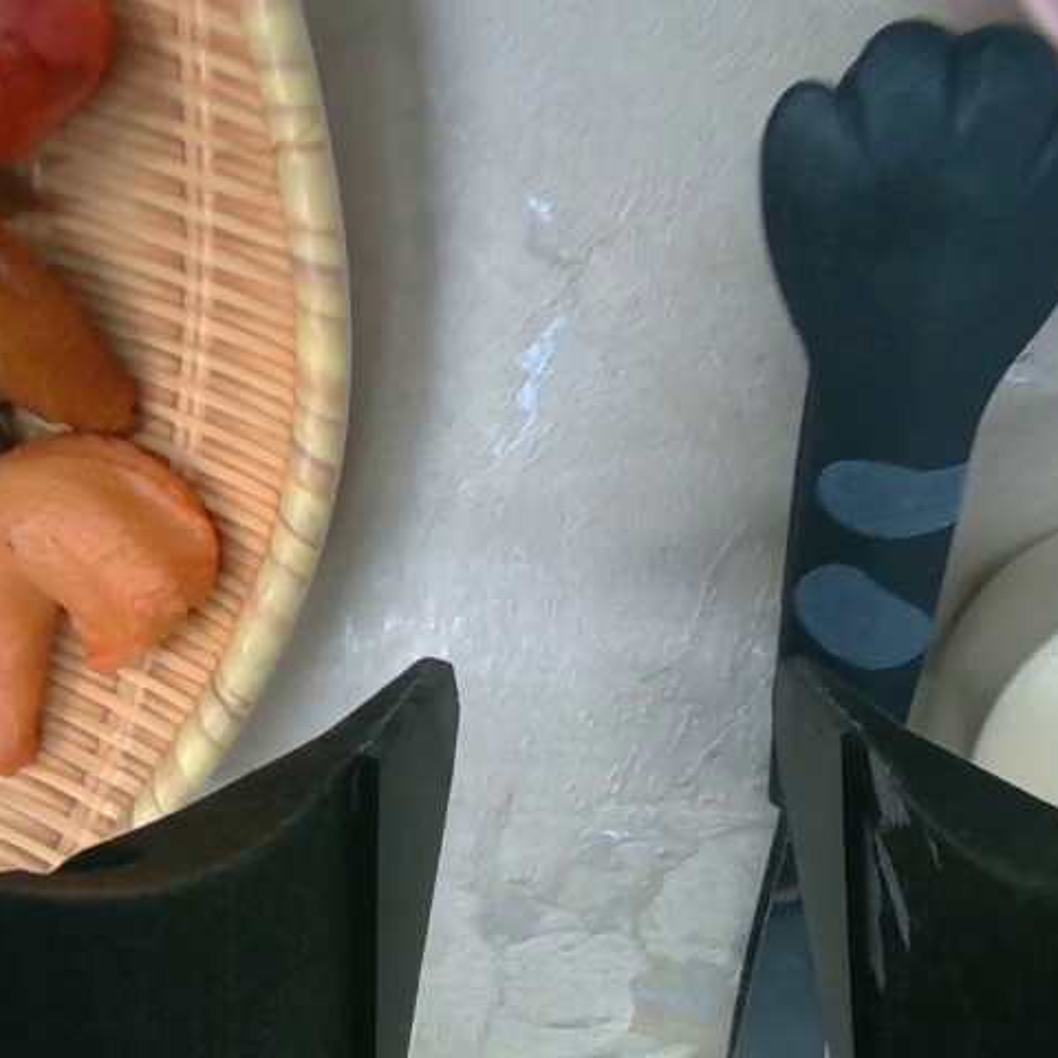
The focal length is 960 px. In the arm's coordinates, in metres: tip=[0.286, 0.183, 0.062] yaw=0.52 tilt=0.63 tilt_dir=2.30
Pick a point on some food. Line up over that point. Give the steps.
Food: pixel (93, 541)
Going straight down, the gripper lands at: (655, 619)
Error right in the picture ≈ -0.097 m
Error up in the picture ≈ 0.021 m
Picture right, in the arm's axes = (cos(yaw), sin(yaw)) = (cos(0.52), sin(0.52)) = (0.868, 0.497)
Picture up, in the arm's axes = (-sin(yaw), cos(yaw)) = (-0.497, 0.868)
Move = error right × picture right + error up × picture up = -0.097 × (0.868, 0.497) + 0.021 × (-0.497, 0.868) = (-0.095, -0.030) m
Goal = tip + move = (0.286, 0.183) + (-0.095, -0.030) = (0.191, 0.153) m
Distance to move = √((-0.095)² + (-0.030)²) = 0.100 m
Lined up already (within 0.02 m)? 0.100 ≥ 0.02, so no
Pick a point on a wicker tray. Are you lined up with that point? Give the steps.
Wicker tray: pixel (186, 230)
Going straight down, the gripper lands at: (655, 619)
Error right in the picture ≈ -0.084 m
Error up in the picture ≈ 0.075 m
Picture right, in the arm's axes = (cos(yaw), sin(yaw)) = (cos(0.52), sin(0.52)) = (0.868, 0.497)
Picture up, in the arm's axes = (-sin(yaw), cos(yaw)) = (-0.497, 0.868)
Move = error right × picture right + error up × picture up = -0.084 × (0.868, 0.497) + 0.075 × (-0.497, 0.868) = (-0.110, 0.023) m
Goal = tip + move = (0.286, 0.183) + (-0.110, 0.023) = (0.176, 0.206) m
Distance to move = √((-0.110)² + 0.023²) = 0.112 m
Lined up (within 0.02 m)? 0.112 ≥ 0.02, so no
